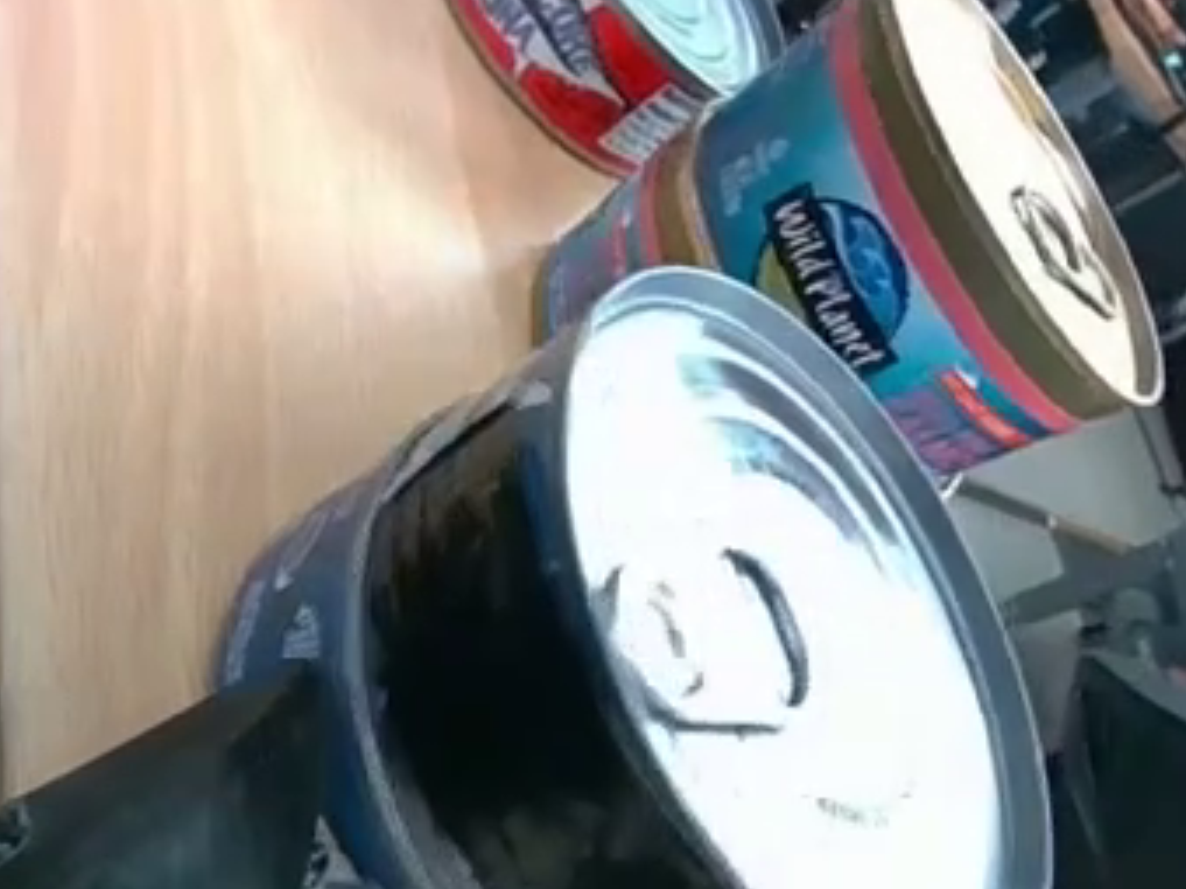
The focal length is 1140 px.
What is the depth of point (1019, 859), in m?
0.134
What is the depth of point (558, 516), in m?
0.099
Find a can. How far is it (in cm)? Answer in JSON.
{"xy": [683, 859], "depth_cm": 9.2}
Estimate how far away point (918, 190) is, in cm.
15.9
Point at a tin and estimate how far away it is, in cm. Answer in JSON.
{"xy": [904, 211], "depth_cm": 16.1}
